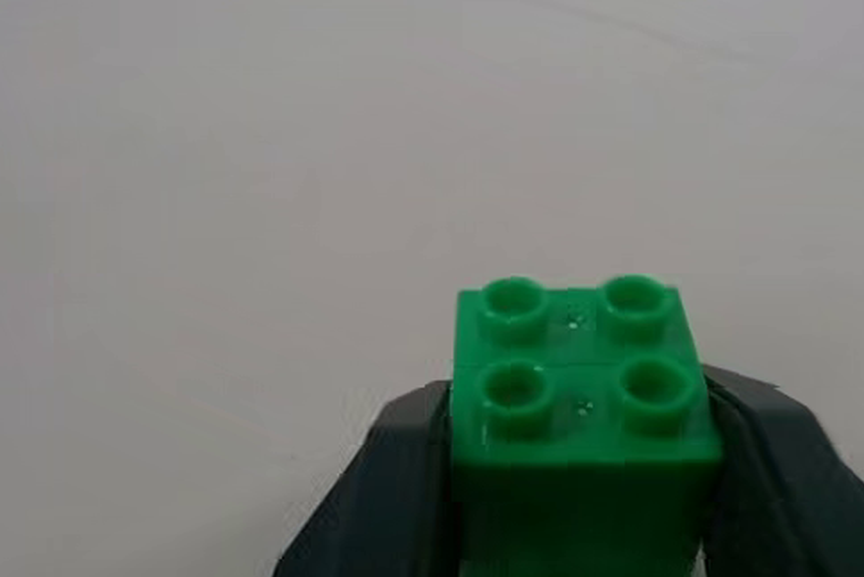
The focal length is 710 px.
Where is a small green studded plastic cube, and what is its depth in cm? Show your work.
Position in the image: (582, 449)
Edge pixels: (453, 453), (722, 448)
Apparent size = √((722 − 453)² + (453 − 448)²) = 269 px
Real size ≈ 2.9 cm
Depth = focal length × real size ÷ apparent size = 710 × 2.9 ÷ 269 = 7.7 cm
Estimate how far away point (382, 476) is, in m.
0.068
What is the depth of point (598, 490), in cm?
7.9
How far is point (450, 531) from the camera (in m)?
0.076
